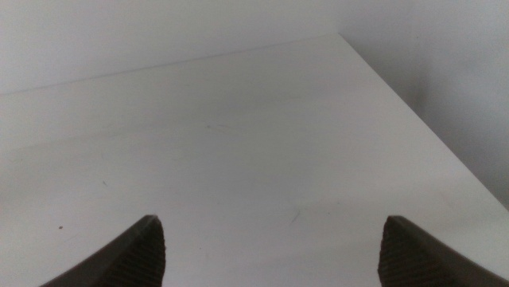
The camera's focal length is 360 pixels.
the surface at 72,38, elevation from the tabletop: 2.8 inches
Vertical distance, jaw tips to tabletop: 5.1 inches
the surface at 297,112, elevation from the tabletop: 0.0 inches
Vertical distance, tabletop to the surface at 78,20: 3.8 inches
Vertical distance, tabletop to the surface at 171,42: 1.4 inches
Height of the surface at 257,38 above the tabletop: 0.7 inches
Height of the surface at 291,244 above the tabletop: 0.0 inches
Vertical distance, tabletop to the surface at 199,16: 2.8 inches
